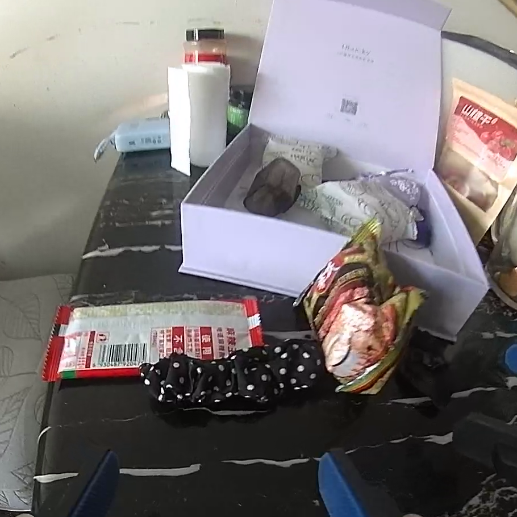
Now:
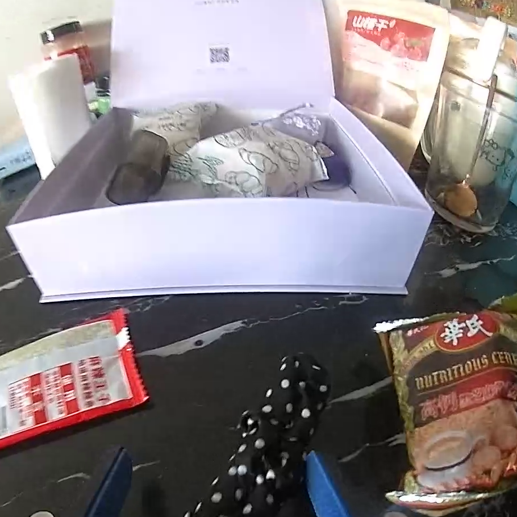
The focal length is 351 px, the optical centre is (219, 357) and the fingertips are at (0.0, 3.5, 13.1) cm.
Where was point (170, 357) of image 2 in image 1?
[285, 342]
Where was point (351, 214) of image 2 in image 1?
[428, 273]
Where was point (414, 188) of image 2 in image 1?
[479, 265]
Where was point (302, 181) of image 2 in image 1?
[396, 236]
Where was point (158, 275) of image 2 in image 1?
[282, 279]
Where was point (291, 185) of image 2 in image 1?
[388, 237]
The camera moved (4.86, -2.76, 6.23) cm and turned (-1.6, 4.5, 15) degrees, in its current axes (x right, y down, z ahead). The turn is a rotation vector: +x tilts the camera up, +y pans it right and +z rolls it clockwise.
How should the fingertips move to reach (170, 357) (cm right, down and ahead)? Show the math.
Same point in image 1: (285, 342)
Lens distortion: small
Corrected for the turn = (285, 342) rotated by (1.6, -4.5, -15) degrees = (250, 320)
Parallax in x = 250 - 170 = 80 px
Pixels from centre = 250 - 219 = 31 px
Depth = (focal length · move right - pixels from centre · move ahead) / parallax = (351 · 4.86 - 31 · 6.23) / 80 = (1705.86 - 193.13) / 80 = 1512.73 / 80 = 18.9 cm
Right of the camera = (x - centre x) · depth / focal length = (170 - 219) · 18.9 / 351 = -2.6 cm
Down from the camera = (y - centre y) · depth / focal length = (357 - 357) · 18.9 / 351 = 0.0 cm
From the fingertips = (right, down, depth) - fingertips = (-2.6, 0.0, 18.9) - (0.0, 3.5, 13.1) = (-2.6, -3.5, 5.8) cm
Would the fingertips close on that exact spot? no
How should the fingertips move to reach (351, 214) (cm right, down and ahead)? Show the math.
Same point in image 1: (428, 273)
Lens distortion: too large to triangulate
Estimated depth ≈ 15.9 cm
Right of the camera ≈ 6.7 cm
Down from the camera ≈ -7.3 cm
From the fingertips = (right, down, depth) - fingertips = (6.7, -7.3, 15.9) - (0.0, 3.5, 13.1) = (6.7, -10.8, 2.8) cm
Would the fingertips close on that exact spot? no
